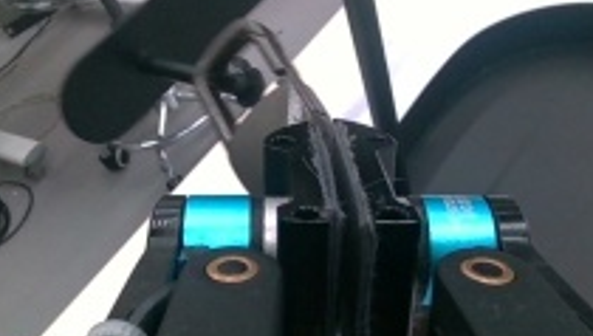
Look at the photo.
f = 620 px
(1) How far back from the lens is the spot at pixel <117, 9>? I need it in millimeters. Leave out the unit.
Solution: 1124
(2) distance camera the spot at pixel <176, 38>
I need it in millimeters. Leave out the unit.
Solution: 163
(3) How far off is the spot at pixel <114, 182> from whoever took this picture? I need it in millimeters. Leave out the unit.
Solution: 1348
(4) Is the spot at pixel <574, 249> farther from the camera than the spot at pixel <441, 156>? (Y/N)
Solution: N
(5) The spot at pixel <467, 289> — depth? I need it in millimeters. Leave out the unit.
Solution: 73
